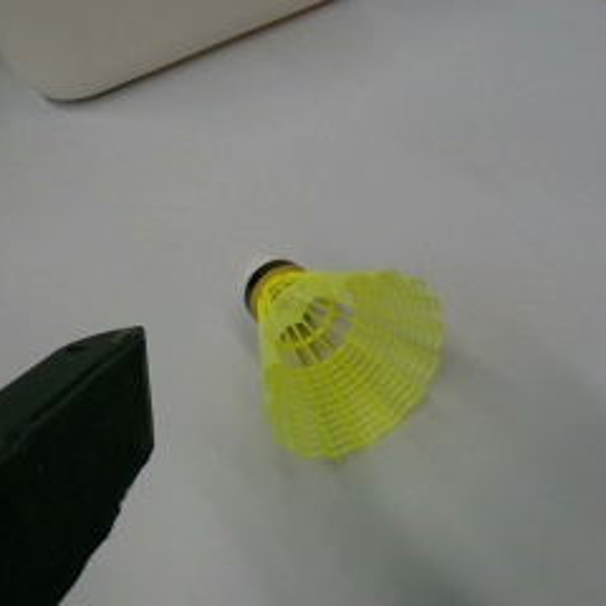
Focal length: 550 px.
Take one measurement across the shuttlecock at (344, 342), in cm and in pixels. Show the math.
Actual size ≈ 6.0 cm
Endpoints: (344, 273), (344, 455)
Size in pixels = 455 − 273 = 182 px
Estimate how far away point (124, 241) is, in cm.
25.6
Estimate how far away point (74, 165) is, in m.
0.296
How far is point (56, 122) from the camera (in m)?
0.325
